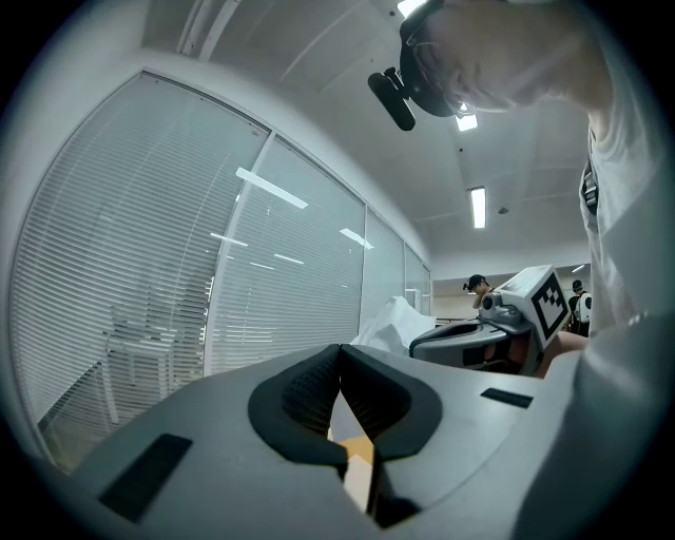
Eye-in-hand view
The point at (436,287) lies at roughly 4142 mm from the camera.
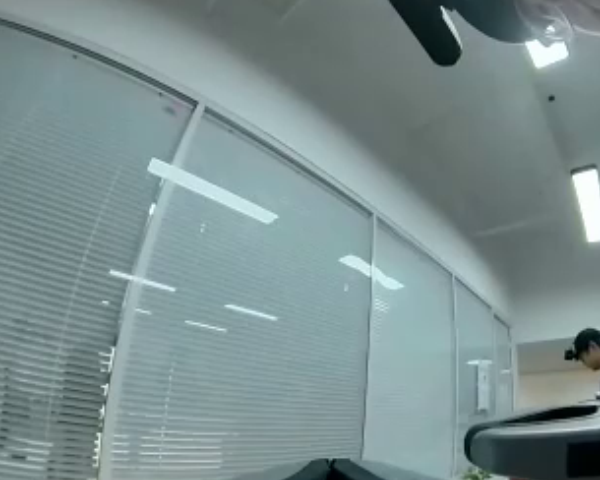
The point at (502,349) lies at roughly 3016 mm from the camera.
